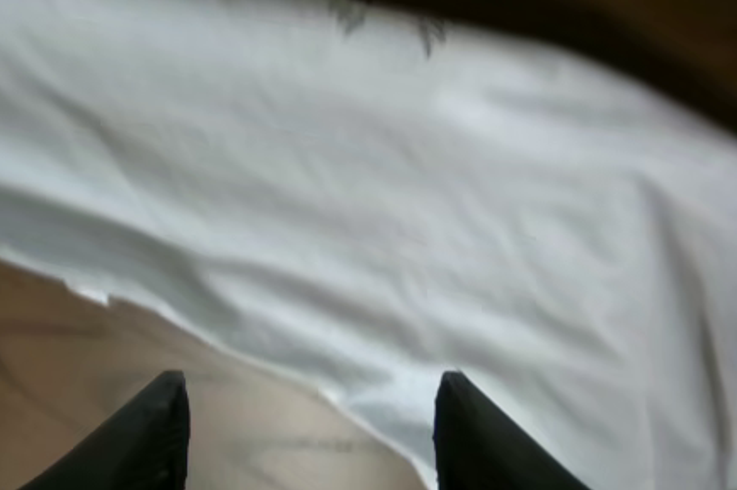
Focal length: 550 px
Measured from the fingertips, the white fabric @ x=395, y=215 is 20.3 cm away.
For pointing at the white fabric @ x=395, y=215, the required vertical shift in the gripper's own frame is down.
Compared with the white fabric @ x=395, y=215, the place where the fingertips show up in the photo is lower.
